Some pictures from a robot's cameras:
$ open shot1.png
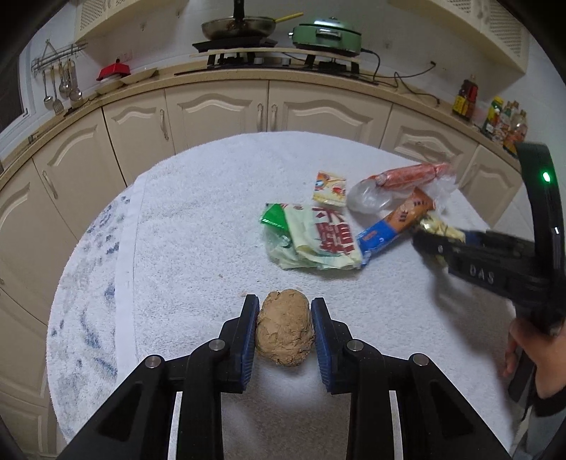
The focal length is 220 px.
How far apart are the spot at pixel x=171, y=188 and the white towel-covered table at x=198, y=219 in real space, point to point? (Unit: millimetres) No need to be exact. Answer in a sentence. The vector from the spot at pixel x=171, y=188 to the white towel-covered table at x=198, y=219 has a length of 76 mm.
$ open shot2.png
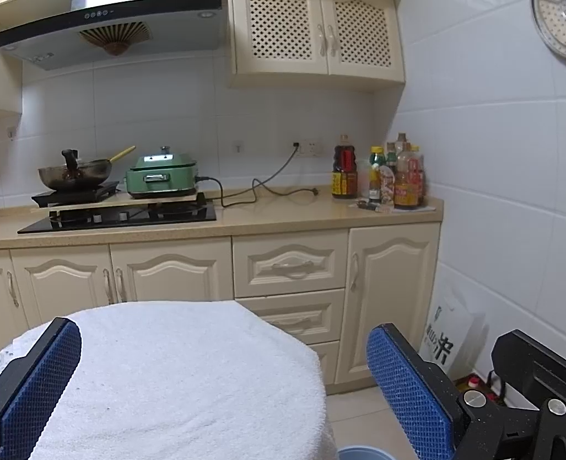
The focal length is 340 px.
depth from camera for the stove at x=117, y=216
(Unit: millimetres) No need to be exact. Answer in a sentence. Measured from the camera, the stove at x=117, y=216 is 1158 mm away.
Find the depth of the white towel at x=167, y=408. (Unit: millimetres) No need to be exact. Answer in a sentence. The depth at the white towel at x=167, y=408 is 359 mm.
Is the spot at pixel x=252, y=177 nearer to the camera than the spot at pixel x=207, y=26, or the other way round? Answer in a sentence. In the depth comparison of the spot at pixel x=207, y=26 and the spot at pixel x=252, y=177, the closer one is the spot at pixel x=207, y=26.
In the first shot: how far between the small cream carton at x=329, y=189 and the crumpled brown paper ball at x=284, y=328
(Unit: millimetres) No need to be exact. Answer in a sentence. The direct distance between the small cream carton at x=329, y=189 and the crumpled brown paper ball at x=284, y=328 works out to 160 mm.
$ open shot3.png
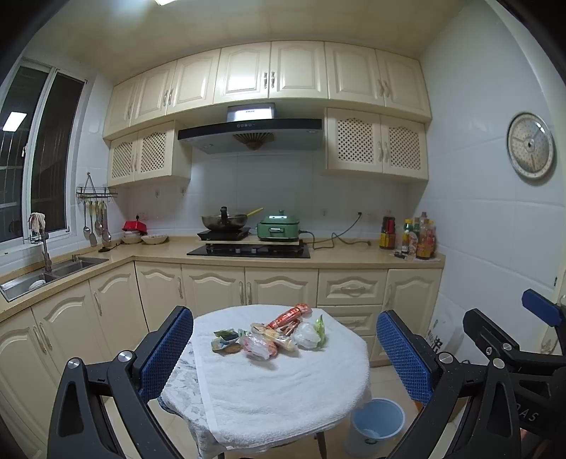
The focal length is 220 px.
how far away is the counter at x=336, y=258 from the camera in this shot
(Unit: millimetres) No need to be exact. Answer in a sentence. The camera is separated from the counter at x=336, y=258 by 1281 mm.
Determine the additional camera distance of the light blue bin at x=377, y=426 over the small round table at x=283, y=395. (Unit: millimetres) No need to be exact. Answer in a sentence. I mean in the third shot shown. The difference in camera distance, the light blue bin at x=377, y=426 minus the small round table at x=283, y=395, is 402 mm.
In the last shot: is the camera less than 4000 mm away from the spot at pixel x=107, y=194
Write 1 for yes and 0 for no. 1
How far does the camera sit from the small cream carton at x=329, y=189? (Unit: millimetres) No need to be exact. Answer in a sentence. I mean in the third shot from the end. Looking through the camera, the small cream carton at x=329, y=189 is about 225 mm away.
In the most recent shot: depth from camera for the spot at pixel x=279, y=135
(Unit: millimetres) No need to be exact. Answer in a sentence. Measured from the camera, the spot at pixel x=279, y=135 is 1290 mm away.
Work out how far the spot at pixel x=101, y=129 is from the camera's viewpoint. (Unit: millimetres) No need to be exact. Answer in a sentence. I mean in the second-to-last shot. From the lens, the spot at pixel x=101, y=129 is about 1477 mm away.
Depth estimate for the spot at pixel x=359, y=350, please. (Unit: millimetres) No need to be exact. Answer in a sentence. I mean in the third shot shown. The camera is separated from the spot at pixel x=359, y=350 by 553 mm.
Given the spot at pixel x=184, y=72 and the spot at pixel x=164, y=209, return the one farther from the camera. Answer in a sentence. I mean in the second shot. Between the spot at pixel x=184, y=72 and the spot at pixel x=164, y=209, the one lying at greater depth is the spot at pixel x=184, y=72.
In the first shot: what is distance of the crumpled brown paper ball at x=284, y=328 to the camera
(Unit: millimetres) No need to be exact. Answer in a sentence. Seen from the camera, the crumpled brown paper ball at x=284, y=328 lies at a depth of 112 mm.
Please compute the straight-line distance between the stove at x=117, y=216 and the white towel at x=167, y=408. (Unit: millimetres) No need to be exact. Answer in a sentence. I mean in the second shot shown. A string stretched from the stove at x=117, y=216 to the white towel at x=167, y=408 would measure 959 mm.
